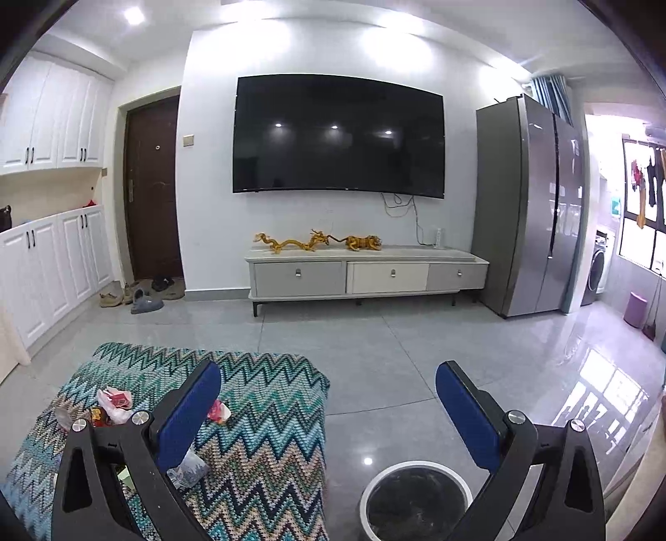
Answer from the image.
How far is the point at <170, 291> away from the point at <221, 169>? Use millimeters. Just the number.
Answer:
1206
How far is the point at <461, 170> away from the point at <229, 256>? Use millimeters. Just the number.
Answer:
1993
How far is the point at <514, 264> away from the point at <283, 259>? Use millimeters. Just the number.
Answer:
1647
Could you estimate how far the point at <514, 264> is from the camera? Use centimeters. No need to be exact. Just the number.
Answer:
152
